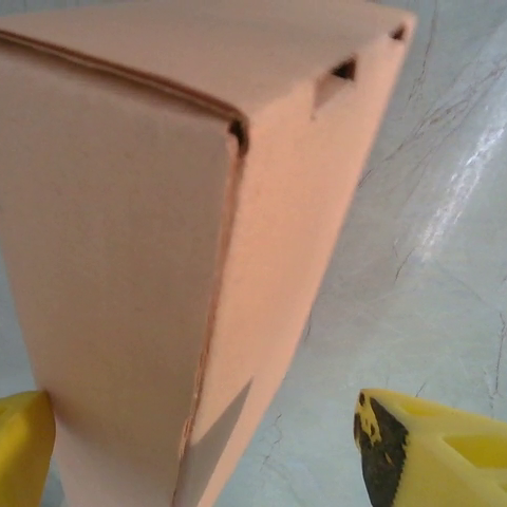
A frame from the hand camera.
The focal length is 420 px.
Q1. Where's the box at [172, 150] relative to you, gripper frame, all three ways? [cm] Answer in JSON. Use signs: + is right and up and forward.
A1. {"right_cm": -0.4, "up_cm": 6.3, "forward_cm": -2.3}

